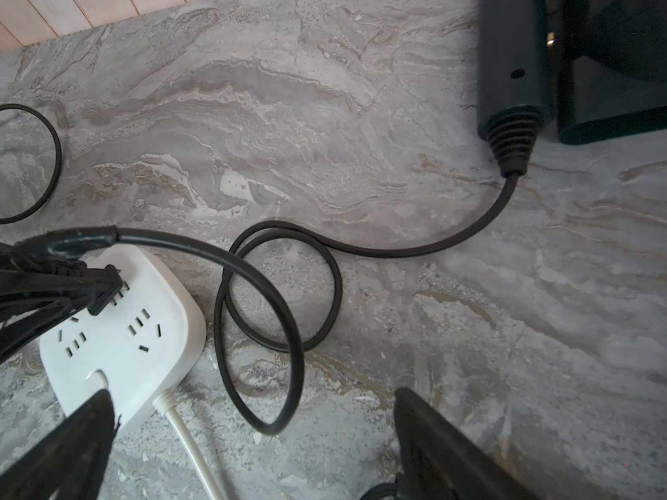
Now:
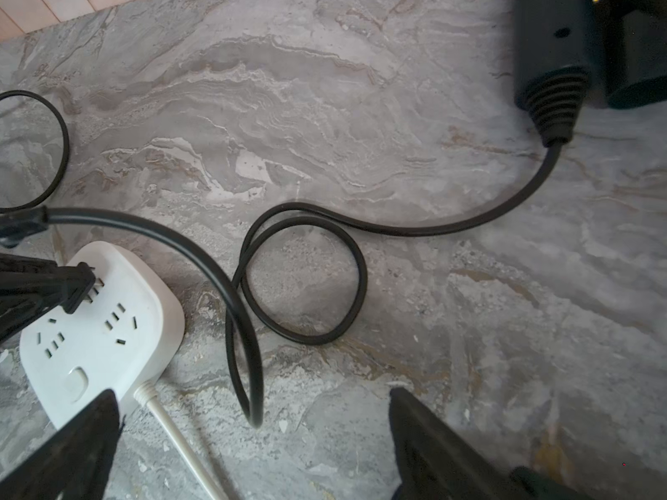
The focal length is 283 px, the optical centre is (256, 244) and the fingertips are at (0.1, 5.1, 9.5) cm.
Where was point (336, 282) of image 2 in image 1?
[311, 300]
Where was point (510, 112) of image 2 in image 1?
[474, 142]
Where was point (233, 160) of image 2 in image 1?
[218, 178]
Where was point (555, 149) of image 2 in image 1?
[512, 180]
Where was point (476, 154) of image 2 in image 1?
[443, 181]
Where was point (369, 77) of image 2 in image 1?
[347, 103]
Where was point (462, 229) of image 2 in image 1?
[429, 252]
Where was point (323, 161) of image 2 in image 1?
[302, 182]
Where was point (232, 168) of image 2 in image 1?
[217, 186]
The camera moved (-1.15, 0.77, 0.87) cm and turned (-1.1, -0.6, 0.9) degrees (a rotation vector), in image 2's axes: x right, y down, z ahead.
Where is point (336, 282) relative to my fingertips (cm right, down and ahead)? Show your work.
In image 1: (311, 300)
Lens distortion: small
With the camera's turn undone = (311, 300) rotated by (1.1, 0.6, -0.9) degrees = (315, 294)
Shift in x = 315 - 336 = -21 px
Pixels from centre = 315 - 256 = 59 px
Depth = (focal length × move right - pixels from centre × move ahead) / shift = (283 × (-1.15) - 59 × 0.87) / (-21) = (-325.45 - 51.33) / (-21) = -376.78 / (-21) = 17.9 cm
Right of the camera ≈ 5.1 cm
Down from the camera ≈ 2.2 cm
Offset = (right, down, depth) - fingertips = (5.1, 2.2, 17.9) - (0.1, 5.1, 9.5) = (5.0, -2.9, 8.4) cm
Between the fingers? no
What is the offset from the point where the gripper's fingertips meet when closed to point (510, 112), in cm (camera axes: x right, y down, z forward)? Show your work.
In image 1: (474, 142)
Lens distortion: small
With the camera's turn undone = (474, 142) rotated by (1.1, 0.6, -0.9) degrees = (479, 131)
Shift in x = 479 - 510 = -31 px
Pixels from centre = 479 - 256 = 223 px
Depth = (focal length × move right - pixels from centre × move ahead) / shift = (283 × (-1.15) - 223 × 0.87) / (-31) = (-325.45 - 194.01) / (-31) = -519.46 / (-31) = 16.8 cm
Right of the camera ≈ 15.2 cm
Down from the camera ≈ -7.3 cm
Offset = (right, down, depth) - fingertips = (15.2, -7.3, 16.8) - (0.1, 5.1, 9.5) = (15.1, -12.4, 7.3) cm
Between the fingers? no
